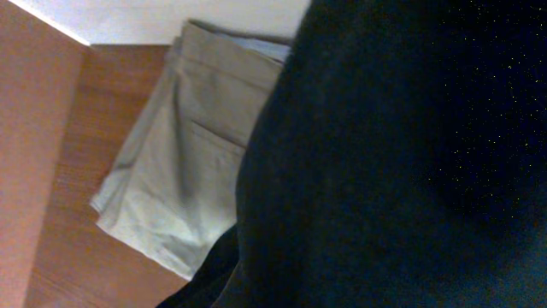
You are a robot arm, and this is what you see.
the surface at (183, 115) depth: 0.336m
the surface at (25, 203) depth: 0.404m
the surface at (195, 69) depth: 0.340m
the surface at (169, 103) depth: 0.338m
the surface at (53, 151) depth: 0.431m
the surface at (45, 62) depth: 0.412m
